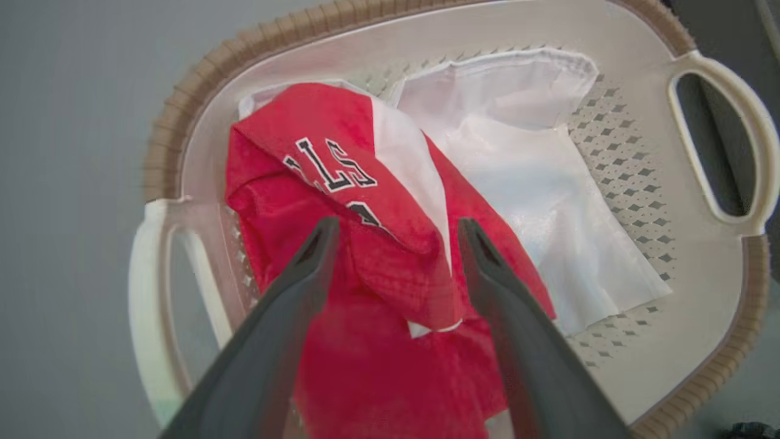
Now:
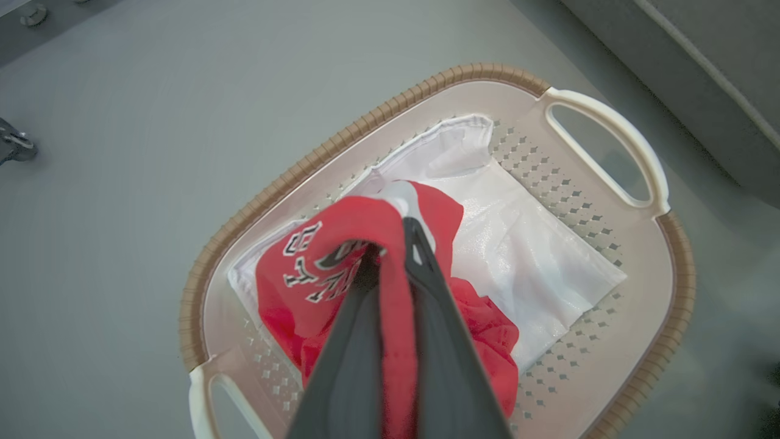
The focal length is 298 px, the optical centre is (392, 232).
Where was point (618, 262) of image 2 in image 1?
[665, 275]
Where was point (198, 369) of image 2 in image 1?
[162, 204]
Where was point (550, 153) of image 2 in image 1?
[647, 133]
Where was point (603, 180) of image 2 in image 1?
[697, 180]
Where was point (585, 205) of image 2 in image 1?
[654, 204]
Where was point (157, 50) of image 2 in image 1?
out of view
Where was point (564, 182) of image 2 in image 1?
[643, 171]
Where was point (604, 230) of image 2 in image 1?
[663, 238]
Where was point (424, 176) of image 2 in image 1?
[484, 110]
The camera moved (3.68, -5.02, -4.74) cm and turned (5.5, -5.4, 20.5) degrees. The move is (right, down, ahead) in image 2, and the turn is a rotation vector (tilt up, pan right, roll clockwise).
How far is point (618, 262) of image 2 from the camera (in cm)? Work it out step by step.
Match in image 1: (665, 275)
Lens distortion: too large to triangulate
Estimated depth ≈ 22.9 cm
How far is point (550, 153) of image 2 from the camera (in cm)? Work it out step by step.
Match in image 1: (647, 133)
Lens distortion: too large to triangulate
Estimated depth ≈ 24.3 cm
